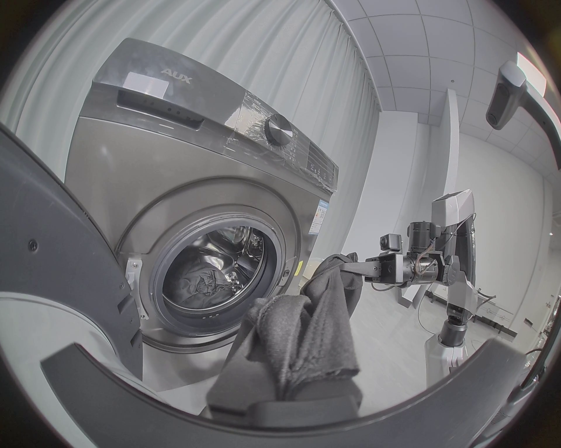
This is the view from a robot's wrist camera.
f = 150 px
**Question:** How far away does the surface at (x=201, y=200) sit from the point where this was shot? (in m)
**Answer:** 0.23 m

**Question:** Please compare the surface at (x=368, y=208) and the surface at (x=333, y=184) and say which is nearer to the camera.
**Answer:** the surface at (x=333, y=184)

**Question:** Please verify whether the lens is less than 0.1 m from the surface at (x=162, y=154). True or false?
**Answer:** false

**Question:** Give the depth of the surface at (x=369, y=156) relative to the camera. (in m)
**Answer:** 2.15 m

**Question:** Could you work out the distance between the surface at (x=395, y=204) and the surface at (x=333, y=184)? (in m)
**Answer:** 2.26 m

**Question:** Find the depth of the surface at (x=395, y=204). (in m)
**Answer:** 2.03 m

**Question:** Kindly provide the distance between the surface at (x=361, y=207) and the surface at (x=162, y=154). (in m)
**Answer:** 2.65 m

